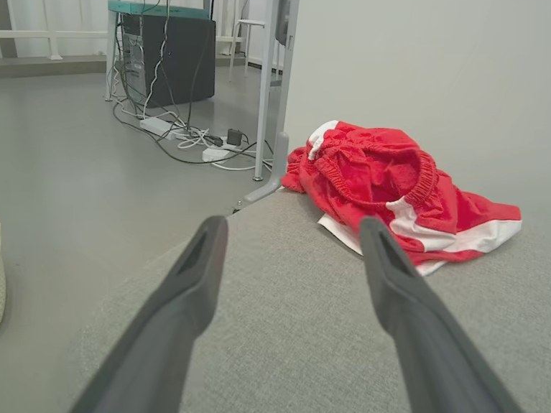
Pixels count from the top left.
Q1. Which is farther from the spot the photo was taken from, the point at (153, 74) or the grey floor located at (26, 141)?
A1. the point at (153, 74)

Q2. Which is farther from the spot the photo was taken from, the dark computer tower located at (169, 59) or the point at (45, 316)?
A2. the dark computer tower located at (169, 59)

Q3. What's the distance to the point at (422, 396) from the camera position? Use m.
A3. 0.061 m

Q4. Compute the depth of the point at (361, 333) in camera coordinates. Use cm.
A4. 25.4 cm

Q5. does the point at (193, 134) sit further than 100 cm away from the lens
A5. yep

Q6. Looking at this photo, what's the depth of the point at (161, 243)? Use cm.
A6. 96.1 cm

